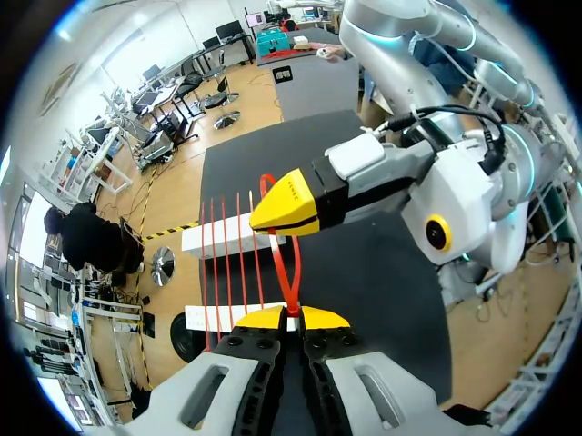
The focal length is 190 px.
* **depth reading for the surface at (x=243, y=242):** 0.46 metres
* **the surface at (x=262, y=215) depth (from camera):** 0.13 metres
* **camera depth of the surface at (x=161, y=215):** 1.72 metres
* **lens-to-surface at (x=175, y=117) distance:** 2.14 metres
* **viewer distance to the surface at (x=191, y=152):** 2.04 metres
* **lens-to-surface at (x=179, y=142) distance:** 2.14 metres
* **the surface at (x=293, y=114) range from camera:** 1.71 metres
